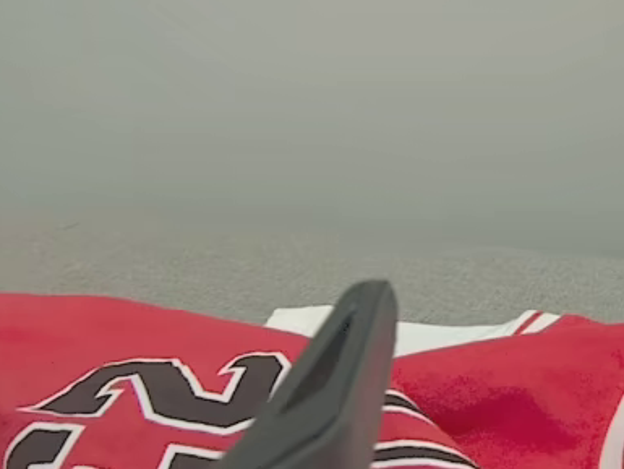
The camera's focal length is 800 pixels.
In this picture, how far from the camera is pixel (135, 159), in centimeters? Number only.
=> 87.3
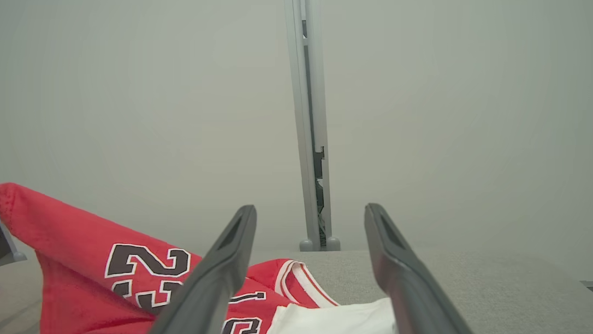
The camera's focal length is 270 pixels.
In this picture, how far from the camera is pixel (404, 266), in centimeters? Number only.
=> 7.4
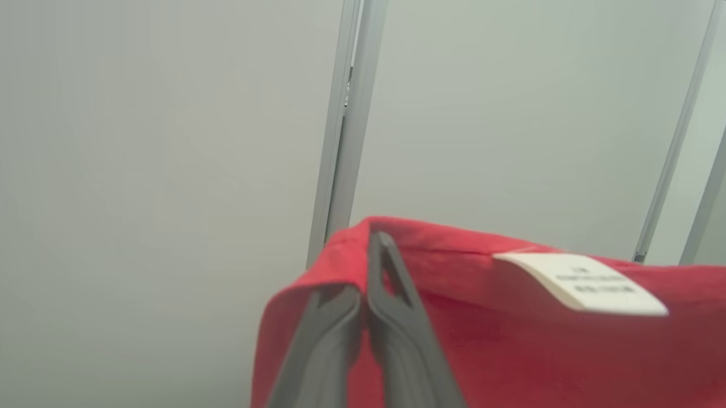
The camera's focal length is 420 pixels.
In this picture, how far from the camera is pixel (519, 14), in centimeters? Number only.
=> 77.4
